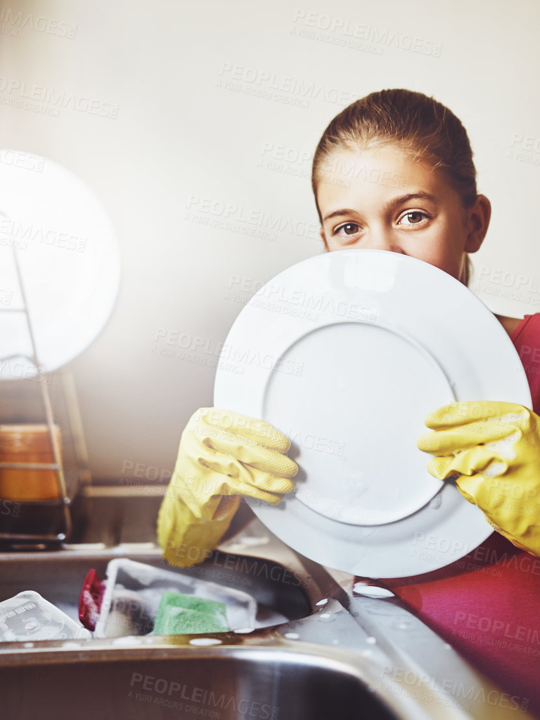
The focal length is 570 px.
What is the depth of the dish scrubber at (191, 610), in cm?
73.5
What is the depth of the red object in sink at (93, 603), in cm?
80.8
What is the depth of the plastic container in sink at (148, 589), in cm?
83.4
